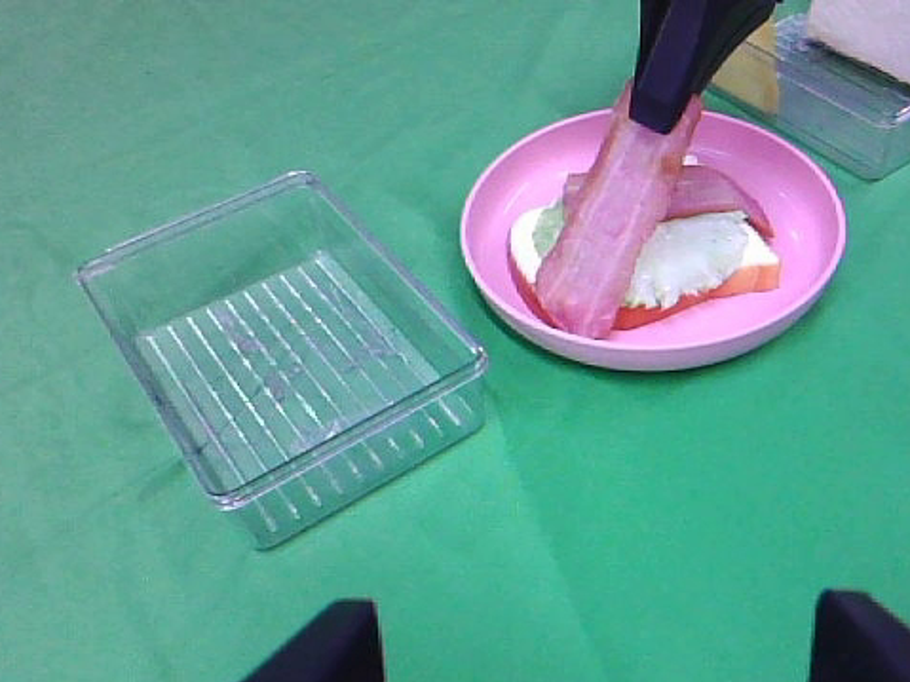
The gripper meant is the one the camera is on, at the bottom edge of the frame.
how far left or right do the fingers have to go to be in line with the plate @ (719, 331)
1: 7.3 centimeters right 2: 7.3 centimeters left
1
Along the approach direction, how far is the plate past the fingertips?
1: 37.3 centimeters 2: 9.2 centimeters 3: 18.6 centimeters 4: 4.6 centimeters
1
